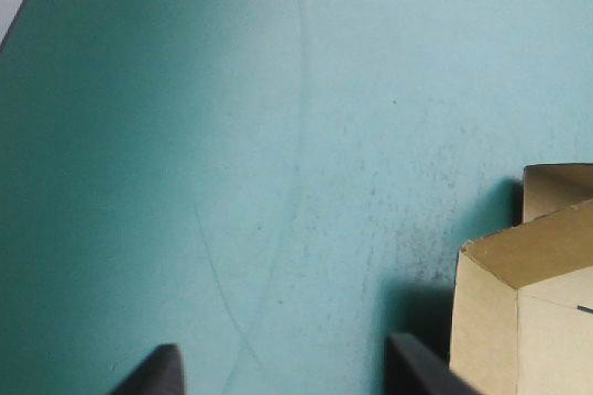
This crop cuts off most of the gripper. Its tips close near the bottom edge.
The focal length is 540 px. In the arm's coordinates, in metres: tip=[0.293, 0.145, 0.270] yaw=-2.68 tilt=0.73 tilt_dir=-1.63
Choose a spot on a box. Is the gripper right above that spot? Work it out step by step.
Box: pixel (542, 330)
Where the gripper would land: (129, 384)
Offset right in the image: about 0.312 m
Offset up in the image: about 0.032 m
Image right, in the arm's axes = (cos(yaw), sin(yaw)) = (cos(-2.68), sin(-2.68)) = (-0.895, -0.445)
Image up, in the arm's axes = (-sin(yaw), cos(yaw)) = (0.445, -0.895)
Move = offset right * image right + offset up * image up = 0.312 * (-0.895, -0.445) + 0.032 * (0.445, -0.895) = (-0.265, -0.167) m
Target = tip + move = (0.293, 0.145) + (-0.265, -0.167) = (0.028, -0.022) m
Length of the move = sqrt((-0.265)^2 + (-0.167)^2) = 0.313 m
Lined up (within 0.02 m)? 0.313 >= 0.02, so no
